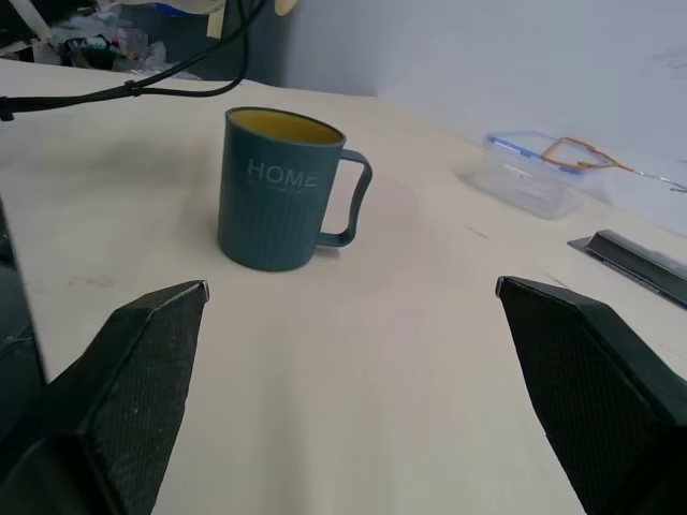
<question>Could you estimate how far the surface at (604, 282) is from the camera?</question>
<answer>41.2 cm.</answer>
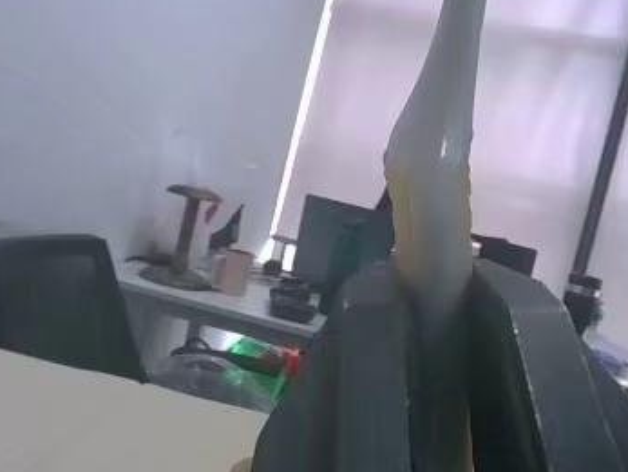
<question>Could you estimate how far the surface at (616, 411) is from the camera?</question>
<answer>6.3 cm.</answer>
